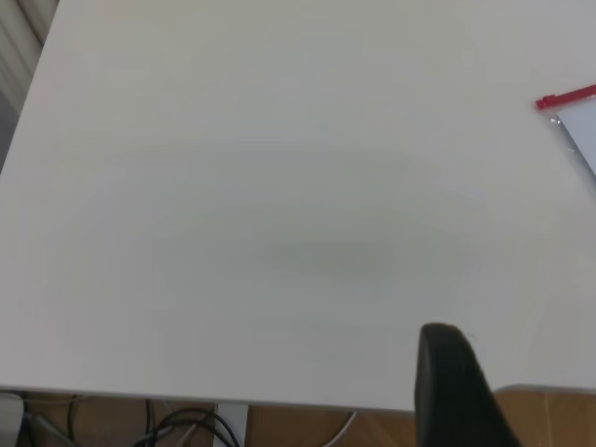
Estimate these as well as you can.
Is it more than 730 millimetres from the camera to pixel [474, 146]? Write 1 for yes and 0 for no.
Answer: 0
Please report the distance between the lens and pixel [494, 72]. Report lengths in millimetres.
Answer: 571 millimetres
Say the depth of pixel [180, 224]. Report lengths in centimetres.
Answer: 50.3 centimetres
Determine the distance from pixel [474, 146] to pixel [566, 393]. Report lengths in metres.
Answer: 0.220 metres
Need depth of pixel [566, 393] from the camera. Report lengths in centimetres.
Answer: 43.9 centimetres
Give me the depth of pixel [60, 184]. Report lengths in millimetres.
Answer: 525 millimetres
